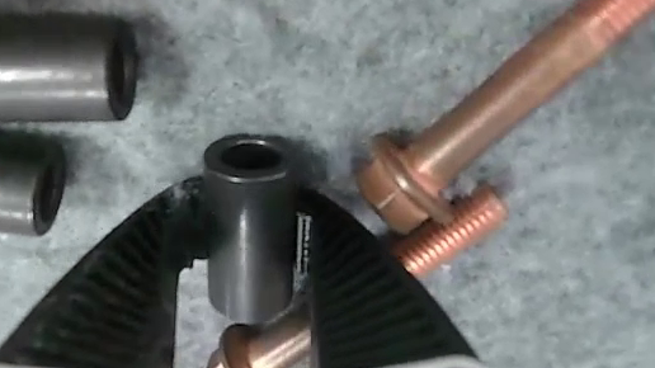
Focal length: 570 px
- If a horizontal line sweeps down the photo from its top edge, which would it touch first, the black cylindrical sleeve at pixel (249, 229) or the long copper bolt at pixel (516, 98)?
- the long copper bolt
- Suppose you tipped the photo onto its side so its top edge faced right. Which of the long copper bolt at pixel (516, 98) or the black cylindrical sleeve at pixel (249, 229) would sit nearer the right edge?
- the long copper bolt
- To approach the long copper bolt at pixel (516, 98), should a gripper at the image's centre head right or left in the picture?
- right
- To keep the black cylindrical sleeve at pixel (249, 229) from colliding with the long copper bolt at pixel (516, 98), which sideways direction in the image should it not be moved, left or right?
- right
